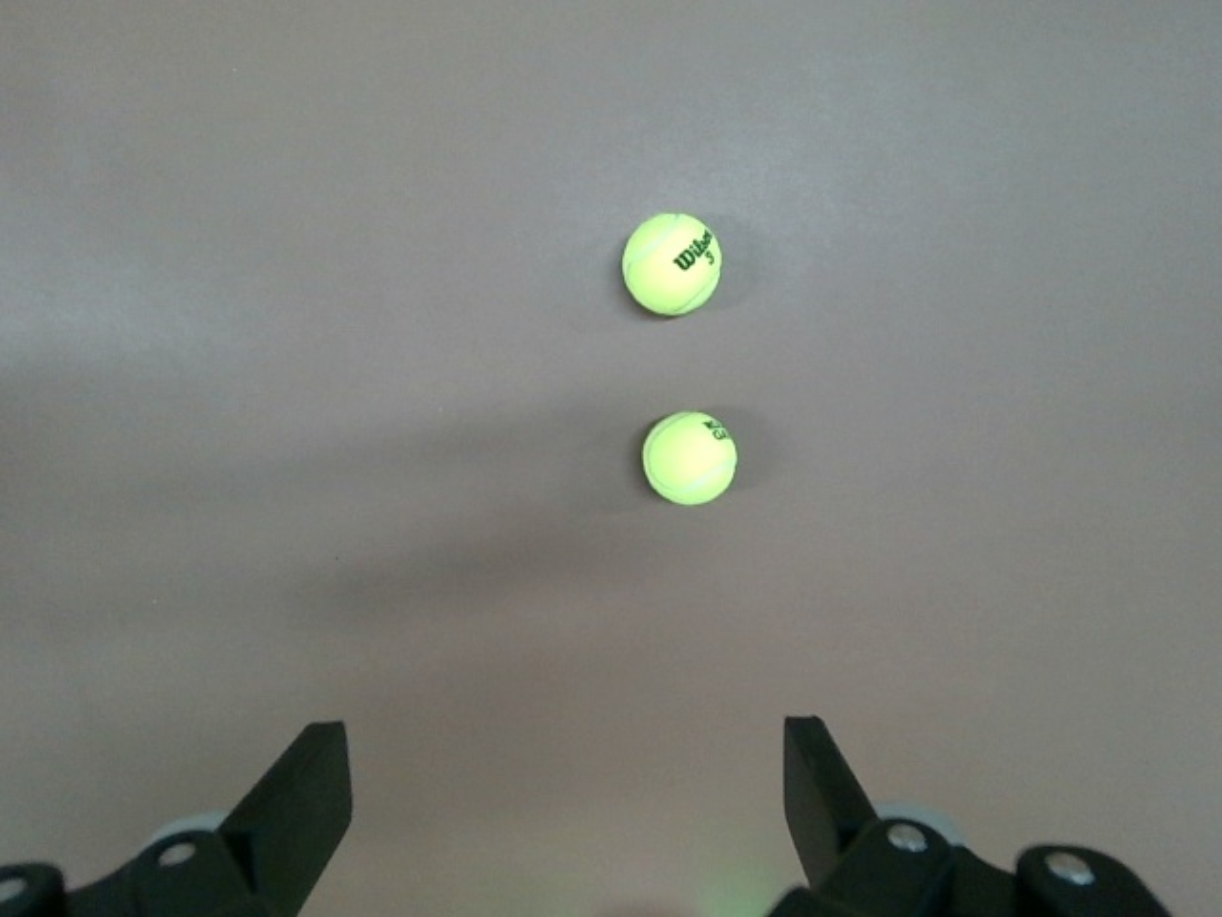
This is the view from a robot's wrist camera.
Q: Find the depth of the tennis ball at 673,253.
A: 48.2 centimetres.
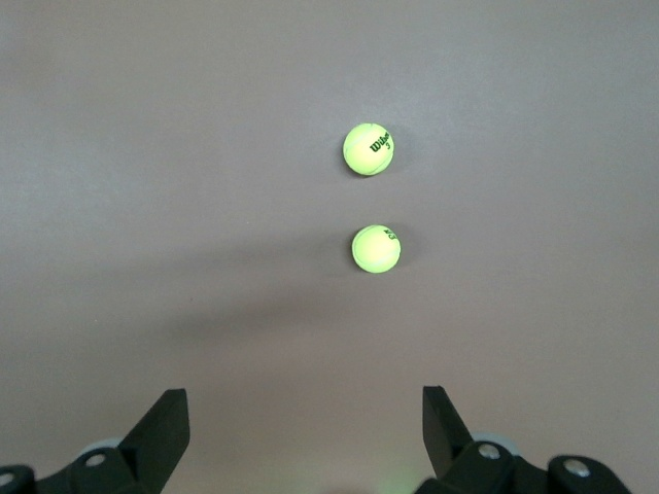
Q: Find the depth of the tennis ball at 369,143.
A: 51.1 centimetres.
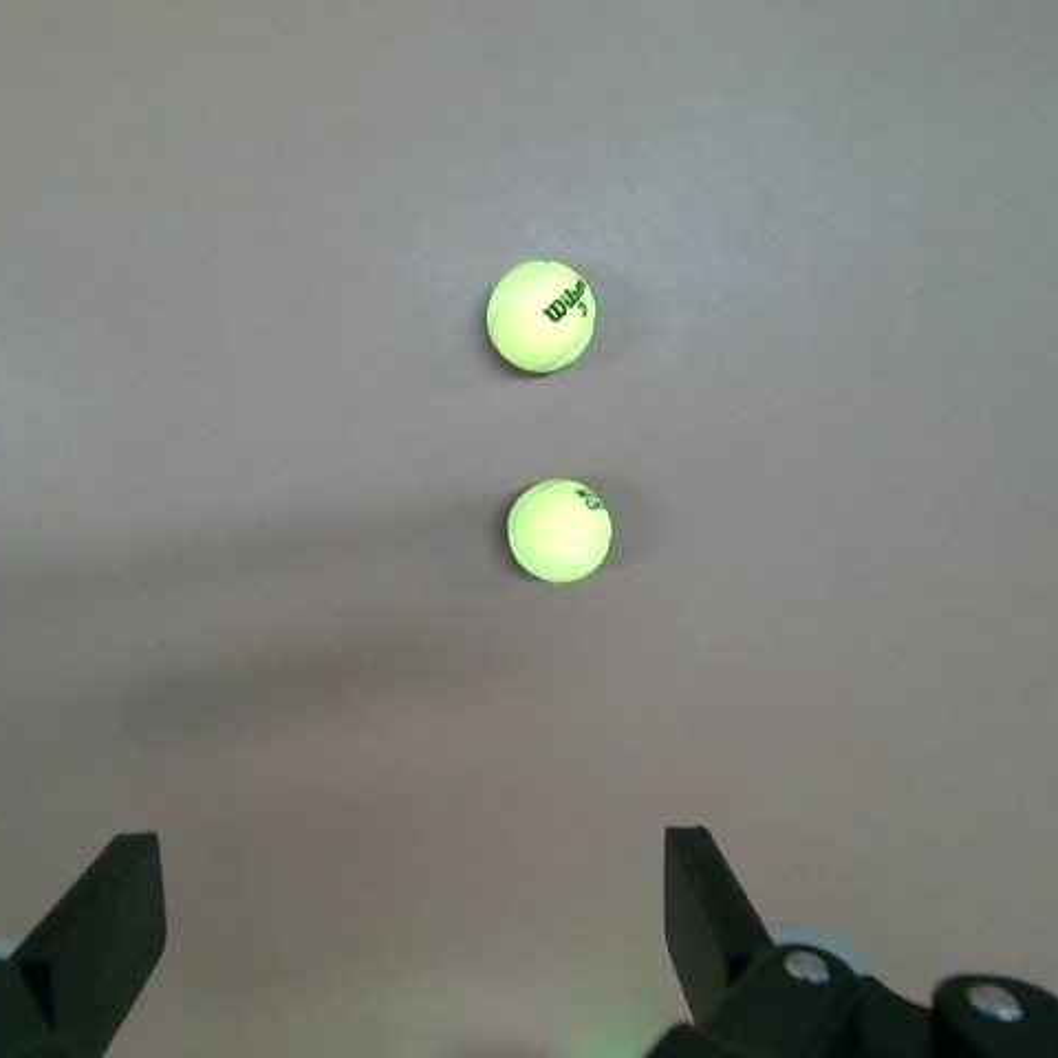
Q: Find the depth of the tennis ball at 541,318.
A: 51.1 centimetres.
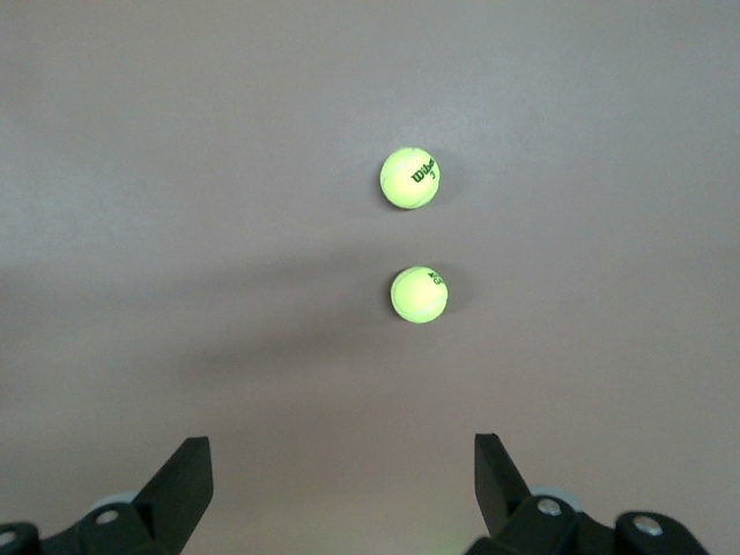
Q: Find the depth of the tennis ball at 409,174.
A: 48.6 centimetres.
